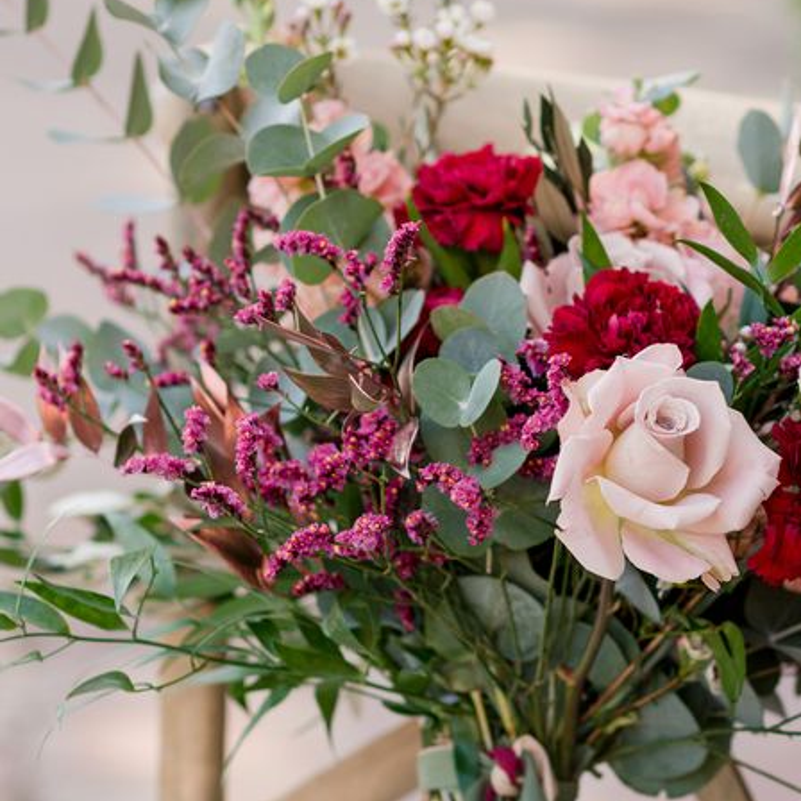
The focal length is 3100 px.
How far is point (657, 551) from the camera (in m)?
1.142
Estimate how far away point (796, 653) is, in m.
1.287
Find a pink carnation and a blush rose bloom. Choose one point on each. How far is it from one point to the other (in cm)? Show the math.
Pink carnation: at (644, 204), depth ≈ 126.8 cm
Blush rose bloom: at (657, 471), depth ≈ 112.6 cm
Gap in the image plane ≈ 11.5 cm
Depth gap = 126.8 - 112.6 = 14.2 cm
Straight-line distance = sqrt(gap in the image plane^2 + depth gap^2) = sqrt(11.5^2 + 14.2^2) = 18.3 cm
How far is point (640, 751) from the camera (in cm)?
132.3
